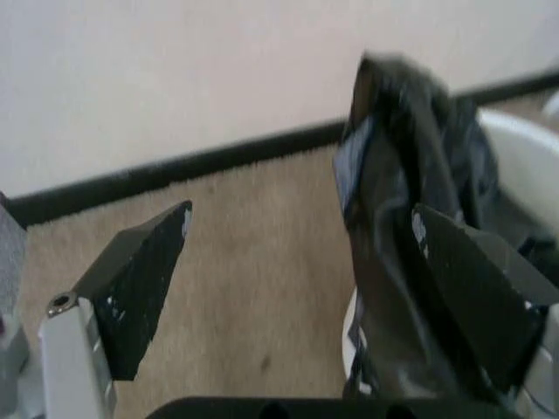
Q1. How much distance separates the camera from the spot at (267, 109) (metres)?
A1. Approx. 0.546 metres

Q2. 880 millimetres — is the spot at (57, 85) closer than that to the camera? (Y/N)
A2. Y

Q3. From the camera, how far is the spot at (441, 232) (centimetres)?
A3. Approx. 10.4 centimetres

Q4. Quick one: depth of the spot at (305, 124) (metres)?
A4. Approx. 0.603 metres

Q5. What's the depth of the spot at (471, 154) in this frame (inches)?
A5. Approx. 10.7 inches

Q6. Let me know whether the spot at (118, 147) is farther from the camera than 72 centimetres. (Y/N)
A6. N

